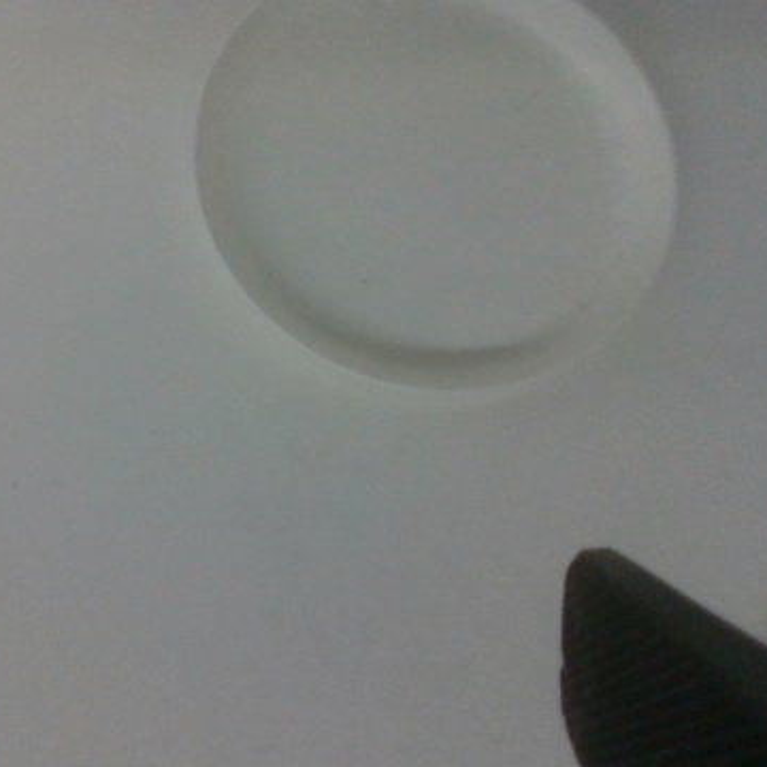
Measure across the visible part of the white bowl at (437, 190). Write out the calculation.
True span ≈ 16.2 cm
Edges: (201, 193), (616, 193)
Span in pixels = 616 - 201 = 415 px
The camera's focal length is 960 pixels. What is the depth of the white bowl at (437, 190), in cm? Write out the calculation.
Depth = focal length · true span / span in pixels = 960 · 16.2 / 415 = 37.5 cm
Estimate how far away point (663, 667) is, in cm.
9.4
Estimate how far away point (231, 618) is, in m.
0.34
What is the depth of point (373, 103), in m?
0.38
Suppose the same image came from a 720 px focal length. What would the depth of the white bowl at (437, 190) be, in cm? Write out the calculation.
Depth = focal length · true span / span in pixels = 720 · 16.2 / 415 = 28.1 cm
